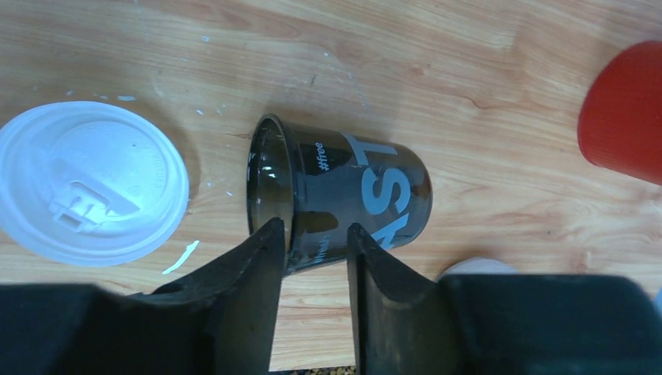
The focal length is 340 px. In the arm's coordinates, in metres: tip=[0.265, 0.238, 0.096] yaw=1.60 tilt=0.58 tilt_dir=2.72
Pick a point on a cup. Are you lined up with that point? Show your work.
Cup: at (334, 179)
Where the gripper would land: (314, 226)
Offset right in the image: about 0.013 m
Offset up in the image: about 0.018 m
Image right, in the arm's axes = (cos(yaw), sin(yaw)) = (cos(1.60), sin(1.60)) = (-0.029, 1.000)
Image up, in the arm's axes = (-sin(yaw), cos(yaw)) = (-1.000, -0.029)
Move = offset right * image right + offset up * image up = 0.013 * (-0.029, 1.000) + 0.018 * (-1.000, -0.029) = (-0.018, 0.012) m
Target = tip + move = (0.265, 0.238) + (-0.018, 0.012) = (0.247, 0.250) m
Distance to move = sqrt((-0.018)^2 + 0.012^2) = 0.022 m
Lined up (within 0.02 m)? 0.022 >= 0.02, so no
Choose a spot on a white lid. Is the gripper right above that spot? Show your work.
White lid: at (95, 179)
Where the gripper would land: (314, 226)
Offset right in the image: about -0.109 m
Offset up in the image: about 0.008 m
Image right, in the arm's axes = (cos(yaw), sin(yaw)) = (cos(1.60), sin(1.60)) = (-0.029, 1.000)
Image up, in the arm's axes = (-sin(yaw), cos(yaw)) = (-1.000, -0.029)
Move = offset right * image right + offset up * image up = -0.109 * (-0.029, 1.000) + 0.008 * (-1.000, -0.029) = (-0.005, -0.109) m
Target = tip + move = (0.265, 0.238) + (-0.005, -0.109) = (0.260, 0.129) m
Distance to move = sqrt((-0.005)^2 + (-0.109)^2) = 0.109 m
Lined up (within 0.02 m)? 0.109 >= 0.02, so no
